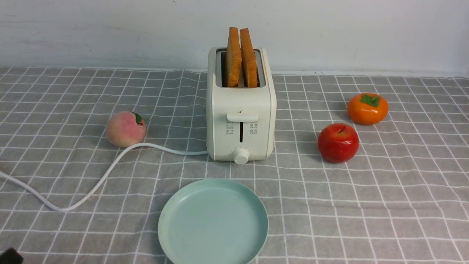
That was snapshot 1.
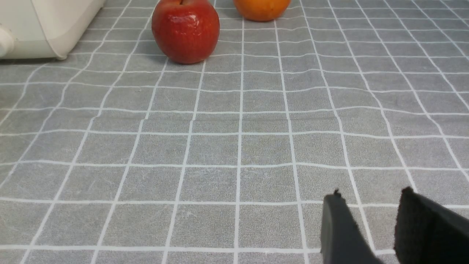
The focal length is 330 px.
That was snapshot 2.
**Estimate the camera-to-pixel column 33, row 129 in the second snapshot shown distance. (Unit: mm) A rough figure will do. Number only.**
328

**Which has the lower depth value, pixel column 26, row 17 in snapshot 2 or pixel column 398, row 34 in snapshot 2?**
pixel column 26, row 17 in snapshot 2

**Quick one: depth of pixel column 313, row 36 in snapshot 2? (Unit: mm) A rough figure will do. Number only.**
475

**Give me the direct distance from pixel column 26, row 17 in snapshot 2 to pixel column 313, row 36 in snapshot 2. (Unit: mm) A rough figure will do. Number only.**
355

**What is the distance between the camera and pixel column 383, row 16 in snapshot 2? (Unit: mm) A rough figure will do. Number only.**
524

